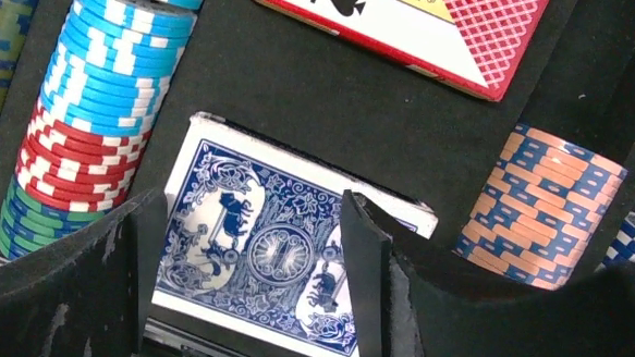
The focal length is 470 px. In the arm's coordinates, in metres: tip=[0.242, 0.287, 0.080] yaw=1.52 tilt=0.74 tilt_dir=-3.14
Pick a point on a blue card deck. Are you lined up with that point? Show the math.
Blue card deck: pixel (252, 274)
Where the gripper would land if lowered straight down: (256, 192)
Error right in the image ~ -0.002 m
Error up in the image ~ -0.029 m
Image right, in the arm's axes = (cos(yaw), sin(yaw)) = (cos(1.52), sin(1.52)) = (0.051, 0.999)
Image up, in the arm's axes = (-sin(yaw), cos(yaw)) = (-0.999, 0.051)
Move = error right * image right + error up * image up = -0.002 * (0.051, 0.999) + (-0.029) * (-0.999, 0.051) = (0.029, -0.003) m
Target = tip + move = (0.242, 0.287) + (0.029, -0.003) = (0.271, 0.284) m
Distance to move = sqrt(0.029**2 + (-0.003)**2) = 0.029 m
Lined up (within 0.02 m)? 0.029 >= 0.02, so no
